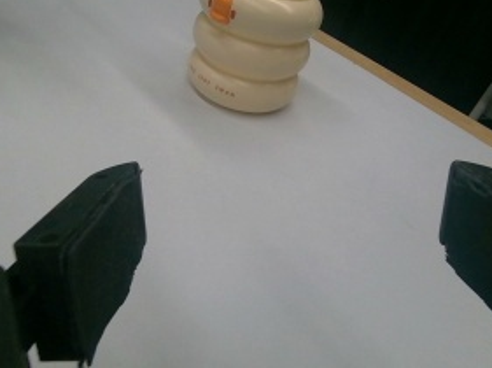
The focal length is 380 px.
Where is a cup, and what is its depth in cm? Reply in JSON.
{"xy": [258, 21], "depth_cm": 27.8}
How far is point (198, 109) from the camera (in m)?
0.322
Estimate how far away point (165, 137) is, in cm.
28.2
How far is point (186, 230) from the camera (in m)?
0.223
